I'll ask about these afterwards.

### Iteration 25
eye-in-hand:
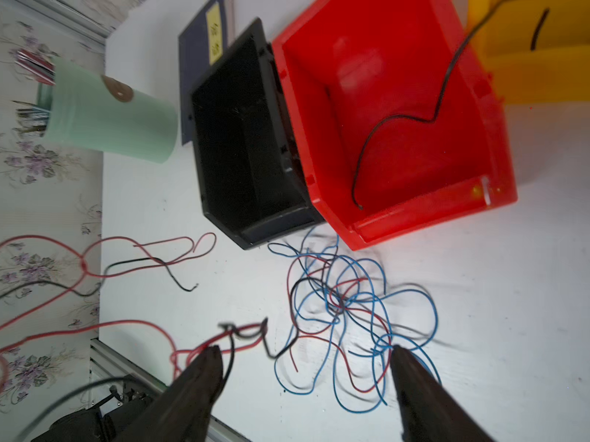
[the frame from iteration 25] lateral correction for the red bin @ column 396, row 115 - right
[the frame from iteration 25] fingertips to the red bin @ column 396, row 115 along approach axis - 17.9 centimetres

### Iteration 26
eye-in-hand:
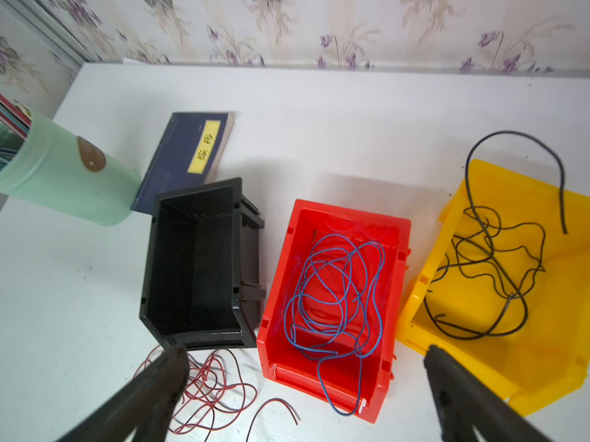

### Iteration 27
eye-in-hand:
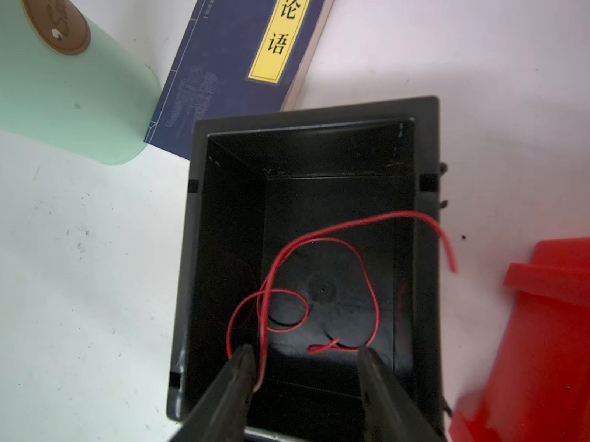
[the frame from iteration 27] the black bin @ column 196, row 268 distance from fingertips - 6.6 centimetres

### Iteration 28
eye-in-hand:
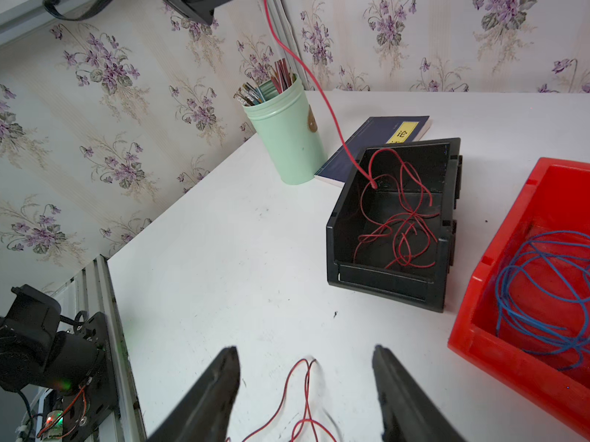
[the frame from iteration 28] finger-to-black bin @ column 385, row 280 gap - 18.3 centimetres
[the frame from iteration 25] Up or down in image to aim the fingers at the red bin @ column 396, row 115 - up
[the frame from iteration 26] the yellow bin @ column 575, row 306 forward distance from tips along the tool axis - 8.7 centimetres
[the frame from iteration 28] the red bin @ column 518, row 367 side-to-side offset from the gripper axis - 15.5 centimetres to the right
